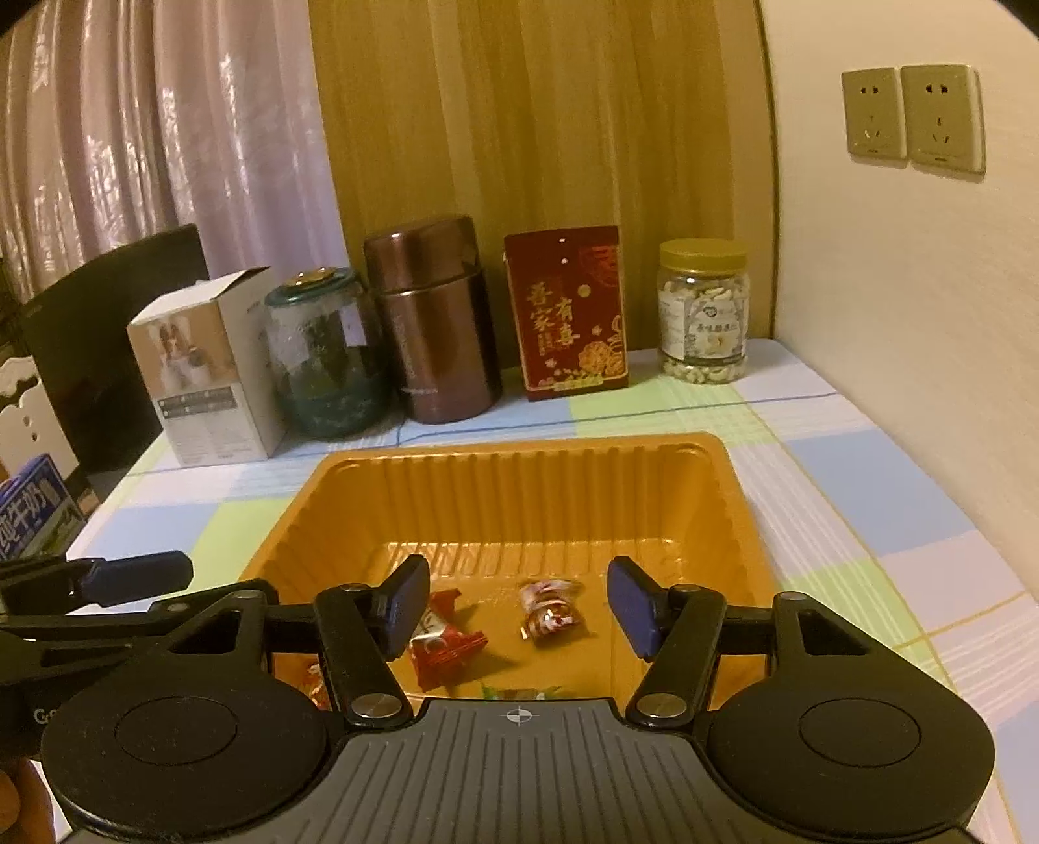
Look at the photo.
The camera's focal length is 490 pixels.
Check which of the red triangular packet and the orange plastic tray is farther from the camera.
The orange plastic tray
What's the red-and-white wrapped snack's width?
1.2 inches
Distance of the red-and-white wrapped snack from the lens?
10.0 inches
